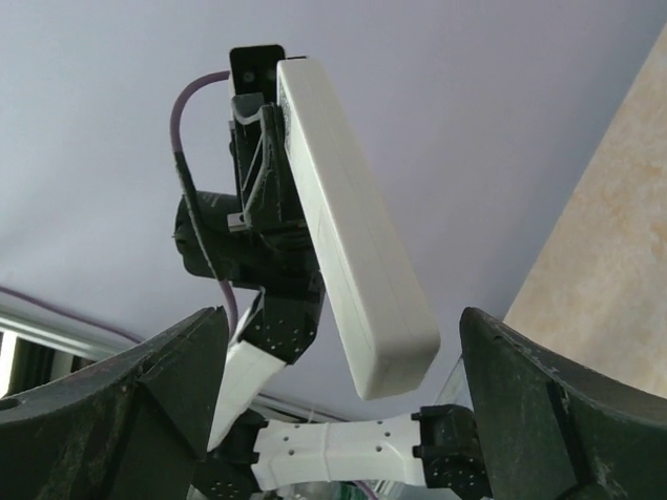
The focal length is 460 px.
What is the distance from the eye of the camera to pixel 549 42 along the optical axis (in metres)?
0.640

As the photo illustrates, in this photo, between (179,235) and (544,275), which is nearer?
(179,235)

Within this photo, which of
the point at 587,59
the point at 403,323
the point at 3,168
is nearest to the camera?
the point at 403,323

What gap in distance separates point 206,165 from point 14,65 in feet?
0.998

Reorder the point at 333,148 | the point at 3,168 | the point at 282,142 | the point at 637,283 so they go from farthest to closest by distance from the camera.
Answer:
the point at 3,168 → the point at 637,283 → the point at 282,142 → the point at 333,148

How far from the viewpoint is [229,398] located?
463 mm

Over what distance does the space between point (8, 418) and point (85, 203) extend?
2.565ft

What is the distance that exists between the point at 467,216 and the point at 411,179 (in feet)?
0.373

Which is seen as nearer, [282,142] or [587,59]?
[282,142]

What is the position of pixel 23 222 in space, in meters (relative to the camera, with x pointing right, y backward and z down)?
(-0.510, -0.765, -0.046)

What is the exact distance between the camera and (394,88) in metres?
0.671

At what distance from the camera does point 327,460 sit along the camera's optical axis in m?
0.507

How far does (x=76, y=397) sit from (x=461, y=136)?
690mm

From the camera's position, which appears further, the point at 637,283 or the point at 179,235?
the point at 637,283

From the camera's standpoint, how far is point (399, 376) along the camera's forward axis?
0.381 ft

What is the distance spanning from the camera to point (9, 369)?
10.247 ft

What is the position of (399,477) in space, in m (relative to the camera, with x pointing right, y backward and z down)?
(0.074, -0.498, 0.253)

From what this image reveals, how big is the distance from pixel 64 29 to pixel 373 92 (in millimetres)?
449

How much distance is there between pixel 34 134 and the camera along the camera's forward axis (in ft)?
2.339

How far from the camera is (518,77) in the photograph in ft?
2.160

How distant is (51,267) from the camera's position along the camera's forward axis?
0.793 m

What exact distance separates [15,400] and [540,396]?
0.302 feet

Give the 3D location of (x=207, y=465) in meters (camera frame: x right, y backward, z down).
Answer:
(-0.140, -0.508, 0.240)
